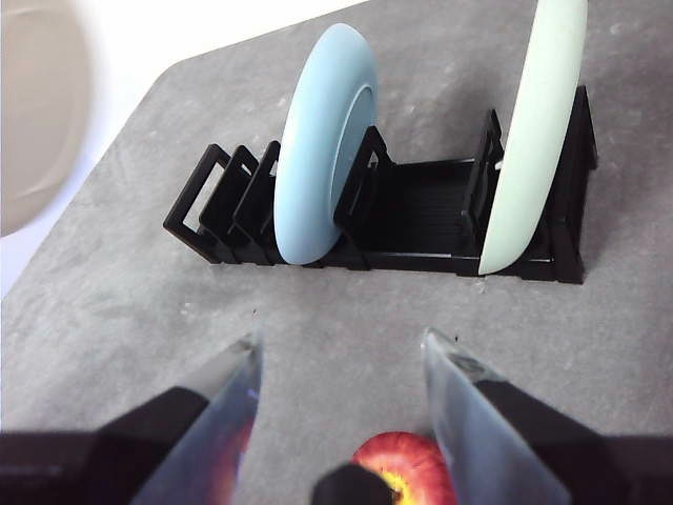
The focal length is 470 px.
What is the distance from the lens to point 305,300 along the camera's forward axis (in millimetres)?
458

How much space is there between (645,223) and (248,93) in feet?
1.96

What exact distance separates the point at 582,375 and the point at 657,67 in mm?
282

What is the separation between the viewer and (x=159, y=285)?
587mm

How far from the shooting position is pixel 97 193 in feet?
2.71

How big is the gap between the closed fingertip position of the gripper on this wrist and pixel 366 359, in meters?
0.27

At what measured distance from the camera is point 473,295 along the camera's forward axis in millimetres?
377

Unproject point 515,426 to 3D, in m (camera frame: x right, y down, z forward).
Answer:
(0.030, 0.031, 0.083)

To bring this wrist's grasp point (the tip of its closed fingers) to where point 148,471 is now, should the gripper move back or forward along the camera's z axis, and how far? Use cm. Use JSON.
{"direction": "back", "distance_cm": 6.5}

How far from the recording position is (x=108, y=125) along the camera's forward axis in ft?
3.10

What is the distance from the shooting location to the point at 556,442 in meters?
0.07

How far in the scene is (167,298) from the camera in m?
0.57

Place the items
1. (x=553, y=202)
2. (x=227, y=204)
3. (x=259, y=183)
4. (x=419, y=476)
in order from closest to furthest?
(x=419, y=476), (x=553, y=202), (x=259, y=183), (x=227, y=204)

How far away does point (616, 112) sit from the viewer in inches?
15.85

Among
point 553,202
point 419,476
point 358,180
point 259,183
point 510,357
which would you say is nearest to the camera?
point 419,476

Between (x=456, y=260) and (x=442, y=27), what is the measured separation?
1.183 ft

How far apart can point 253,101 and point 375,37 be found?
8.14 inches

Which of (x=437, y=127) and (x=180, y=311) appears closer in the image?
(x=437, y=127)

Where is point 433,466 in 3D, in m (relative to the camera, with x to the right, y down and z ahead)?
(0.049, 0.120, 0.265)

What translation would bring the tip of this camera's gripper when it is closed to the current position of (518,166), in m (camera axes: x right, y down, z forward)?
(0.086, -0.068, 0.102)

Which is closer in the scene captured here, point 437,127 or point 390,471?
point 390,471

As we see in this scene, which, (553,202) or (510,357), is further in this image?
(510,357)

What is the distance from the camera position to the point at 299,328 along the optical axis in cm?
44.2

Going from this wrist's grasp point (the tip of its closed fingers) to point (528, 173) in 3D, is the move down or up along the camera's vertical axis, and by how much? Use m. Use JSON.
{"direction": "up", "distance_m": 0.065}

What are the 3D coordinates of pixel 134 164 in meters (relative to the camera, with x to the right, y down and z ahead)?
(-0.362, -0.148, 0.817)

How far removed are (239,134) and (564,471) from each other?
68.8 cm

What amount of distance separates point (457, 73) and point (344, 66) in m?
0.25
